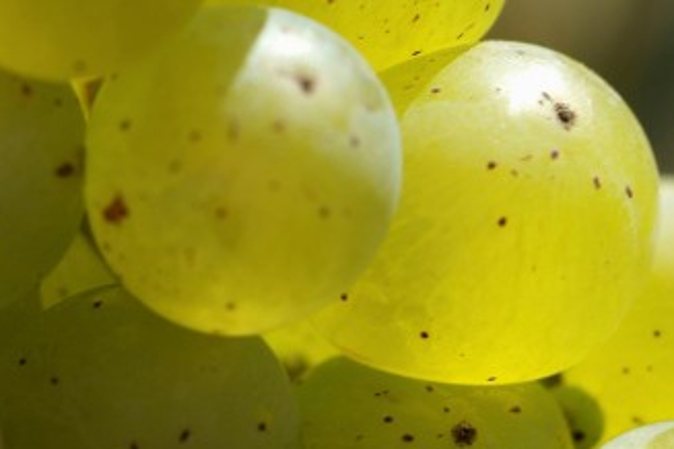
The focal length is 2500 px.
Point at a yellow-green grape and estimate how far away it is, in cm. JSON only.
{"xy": [501, 219], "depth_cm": 10.7}
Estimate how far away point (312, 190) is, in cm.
9.9
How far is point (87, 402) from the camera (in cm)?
10.3
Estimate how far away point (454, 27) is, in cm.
11.4
